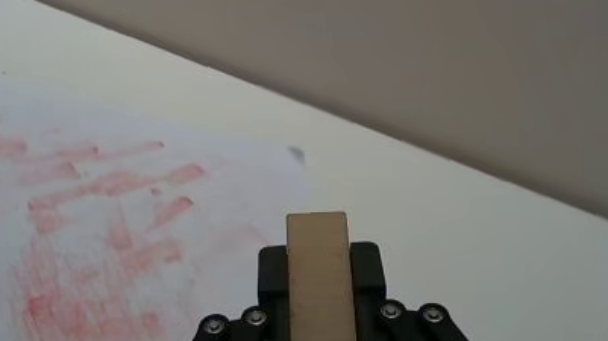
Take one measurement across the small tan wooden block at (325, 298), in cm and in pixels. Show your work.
Real size ≈ 1.6 cm
Opposite edges: (290, 300), (353, 297)
Size in the image = √((353 - 290)² + (300 - 297)²) = 63 px
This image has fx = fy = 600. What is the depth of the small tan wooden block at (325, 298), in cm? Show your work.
Distance from the camera = focal length × real size / size in the image = 600 × 1.6 / 63 = 15.2 cm
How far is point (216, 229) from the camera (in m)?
0.310
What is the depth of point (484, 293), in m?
0.305
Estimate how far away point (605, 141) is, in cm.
36.9
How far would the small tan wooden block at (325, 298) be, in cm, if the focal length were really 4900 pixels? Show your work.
Distance from the camera = focal length × real size / size in the image = 4900 × 1.6 / 63 = 124.4 cm
